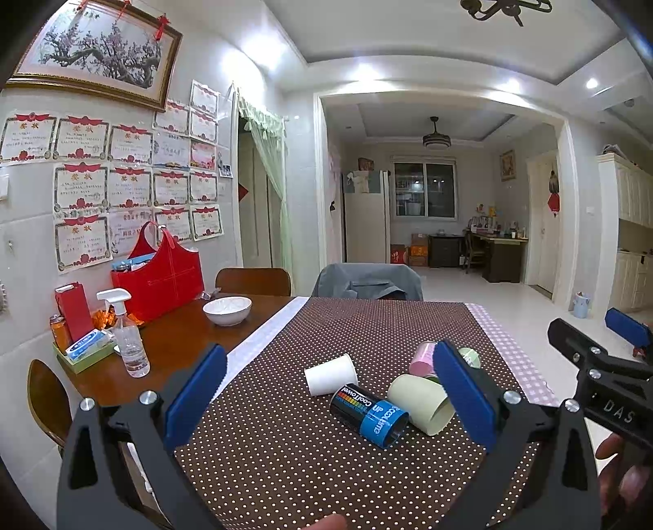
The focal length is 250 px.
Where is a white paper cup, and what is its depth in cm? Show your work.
Pixel: (331, 374)
Edge pixels: (307, 385), (355, 367)
Apparent span = √((355 − 307)² + (385 − 367)²) = 51 px
Real span ≈ 9.2 cm
Distance from the camera = focal length × real span ÷ apparent span = 250 × 9.2 ÷ 51 = 45.1 cm
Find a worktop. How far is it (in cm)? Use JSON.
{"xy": [172, 346], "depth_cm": 61.3}
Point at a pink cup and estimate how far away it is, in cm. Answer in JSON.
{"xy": [423, 358], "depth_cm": 45.0}
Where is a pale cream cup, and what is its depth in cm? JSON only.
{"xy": [420, 403], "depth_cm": 32.0}
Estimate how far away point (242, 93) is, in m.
1.579
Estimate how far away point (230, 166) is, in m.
1.597
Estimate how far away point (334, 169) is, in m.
3.333
